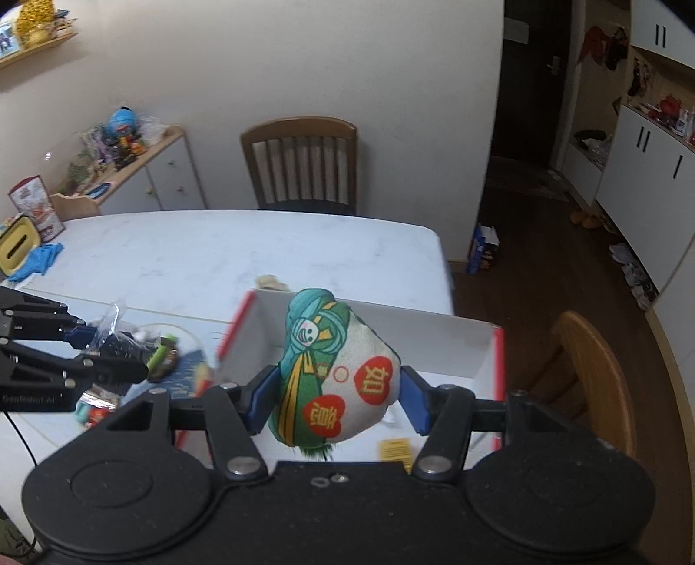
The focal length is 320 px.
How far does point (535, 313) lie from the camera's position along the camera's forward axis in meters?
1.385

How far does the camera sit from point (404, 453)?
299mm

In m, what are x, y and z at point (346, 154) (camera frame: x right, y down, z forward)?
(0.020, -0.530, 1.117)

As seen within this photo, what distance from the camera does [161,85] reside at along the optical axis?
3.341 ft

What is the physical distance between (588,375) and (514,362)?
93.4 centimetres

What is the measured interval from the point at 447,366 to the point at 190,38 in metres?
1.421

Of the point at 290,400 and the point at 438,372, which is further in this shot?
the point at 438,372

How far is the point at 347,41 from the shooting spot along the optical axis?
0.881 metres

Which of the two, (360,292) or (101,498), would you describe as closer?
(101,498)

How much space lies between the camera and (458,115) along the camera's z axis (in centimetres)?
102.7

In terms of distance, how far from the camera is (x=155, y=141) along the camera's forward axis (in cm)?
111.0

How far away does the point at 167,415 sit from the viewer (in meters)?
0.072

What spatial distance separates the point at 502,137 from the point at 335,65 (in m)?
2.049

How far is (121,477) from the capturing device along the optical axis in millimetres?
44

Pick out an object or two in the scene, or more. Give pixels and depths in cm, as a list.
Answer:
- placemat (186,377): 41.1 cm
- box (435,343): 35.4 cm

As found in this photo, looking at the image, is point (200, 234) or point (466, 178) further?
point (466, 178)

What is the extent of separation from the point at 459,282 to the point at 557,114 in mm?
2084

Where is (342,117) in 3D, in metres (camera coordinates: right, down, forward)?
(0.006, -0.692, 1.108)
